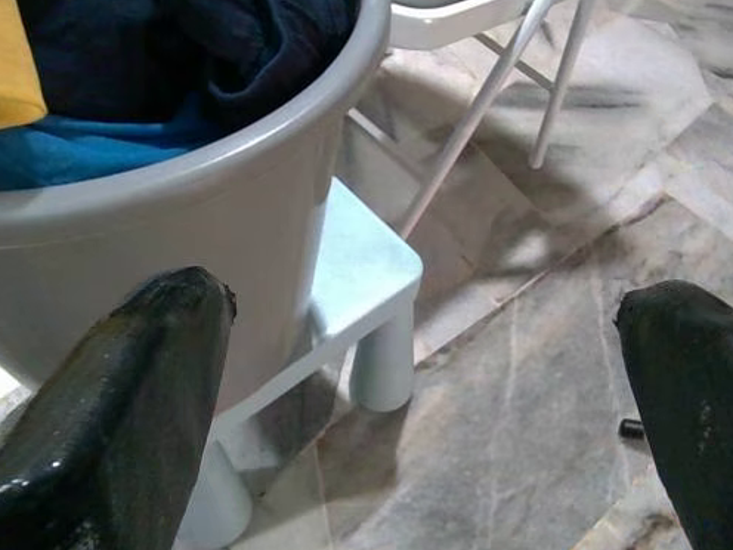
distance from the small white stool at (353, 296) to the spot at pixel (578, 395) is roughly 46.1cm
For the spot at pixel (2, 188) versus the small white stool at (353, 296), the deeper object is the small white stool at (353, 296).
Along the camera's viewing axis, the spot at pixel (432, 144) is 112.1cm out.
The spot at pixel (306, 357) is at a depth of 53.7cm.
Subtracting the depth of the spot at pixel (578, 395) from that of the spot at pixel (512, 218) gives 17.7cm.
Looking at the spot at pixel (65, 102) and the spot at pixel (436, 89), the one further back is the spot at pixel (436, 89).
